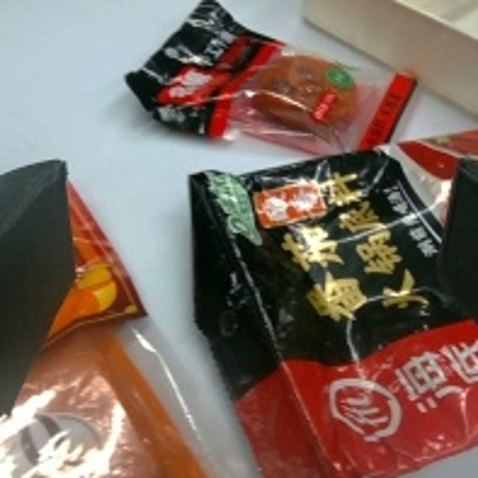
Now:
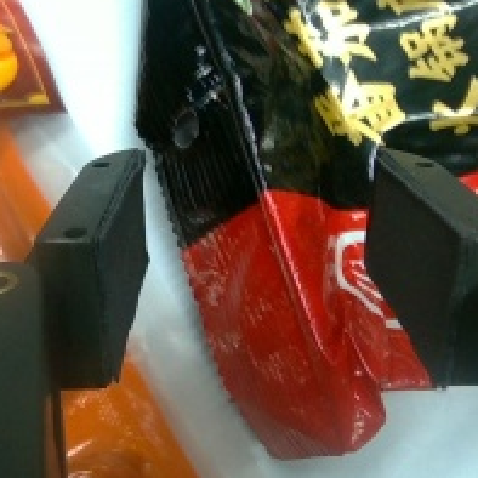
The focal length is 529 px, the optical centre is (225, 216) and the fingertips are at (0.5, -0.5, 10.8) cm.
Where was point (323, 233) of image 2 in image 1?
[321, 384]
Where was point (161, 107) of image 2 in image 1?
[211, 310]
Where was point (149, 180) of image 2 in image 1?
[205, 358]
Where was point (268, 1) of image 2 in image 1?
[270, 230]
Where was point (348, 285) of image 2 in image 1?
[340, 415]
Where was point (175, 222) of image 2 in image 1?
[227, 383]
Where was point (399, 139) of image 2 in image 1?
[365, 315]
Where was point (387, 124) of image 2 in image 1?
[355, 305]
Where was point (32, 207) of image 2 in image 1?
[137, 381]
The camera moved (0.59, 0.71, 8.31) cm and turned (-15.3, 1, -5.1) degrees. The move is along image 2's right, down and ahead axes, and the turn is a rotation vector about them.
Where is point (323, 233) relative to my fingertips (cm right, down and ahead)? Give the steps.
In image 1: (321, 384)
Lens distortion: small
Without the rotation = (321, 384) rotated by (15.3, -1, 5.1) degrees = (299, 244)
Parallax in x = 299 - 323 = -24 px
Pixels from centre = 299 - 225 = 74 px
Depth = (focal length · move right - pixels from centre · move ahead) / parallax = (529 · 0.59 - 74 · 8.31) / (-24) = (312.11 - 614.94) / (-24) = -302.83 / (-24) = 12.6 cm
Right of the camera = (x - centre x) · depth / focal length = (323 - 225) · 12.6 / 529 = 2.3 cm
Down from the camera = (y - centre y) · depth / focal length = (233 - 216) · 12.6 / 529 = 0.4 cm
Offset = (right, down, depth) - fingertips = (2.3, 0.4, 12.6) - (0.5, -0.5, 10.8) = (1.8, 0.9, 1.8) cm
Would the fingertips close on that exact spot? maybe
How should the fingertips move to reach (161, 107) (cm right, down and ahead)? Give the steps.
In image 1: (211, 310)
Lens distortion: small
Without the rotation = (211, 310) rotated by (15.3, -1, 5.1) degrees = (200, 166)
Parallax in y = 166 - 107 = 59 px
Pixels from centre = 166 - 216 = -50 px
Depth = (focal length · move down - pixels from centre · move ahead) / parallax = (529 · 0.71 - (-50) · 8.31) / 59 = (375.59 - (-415.5)) / 59 = 791.09 / 59 = 13.4 cm
Right of the camera = (x - centre x) · depth / focal length = (161 - 225) · 13.4 / 529 = -1.6 cm
Down from the camera = (y - centre y) · depth / focal length = (107 - 216) · 13.4 / 529 = -2.8 cm
Offset = (right, down, depth) - fingertips = (-1.6, -2.8, 13.4) - (0.5, -0.5, 10.8) = (-2.1, -2.3, 2.6) cm
Would the fingertips close on that exact spot? no
